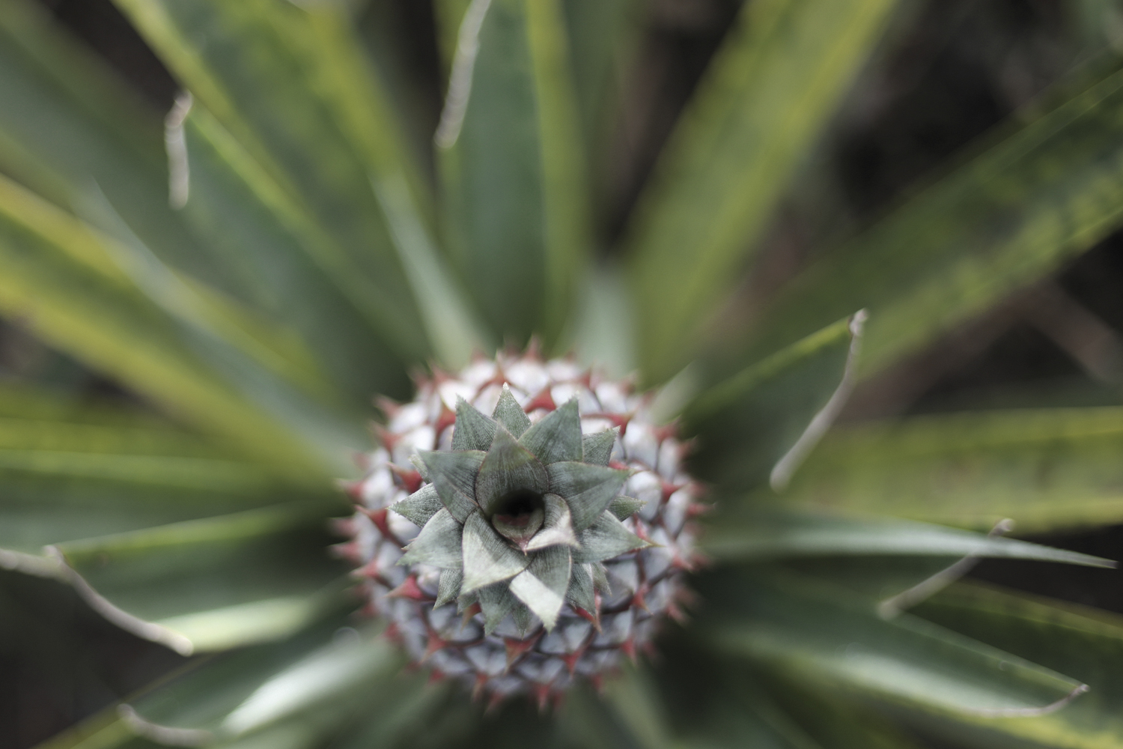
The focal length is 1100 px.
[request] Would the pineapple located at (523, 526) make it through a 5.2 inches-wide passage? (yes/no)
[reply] yes
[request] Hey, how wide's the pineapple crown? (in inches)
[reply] 2.3
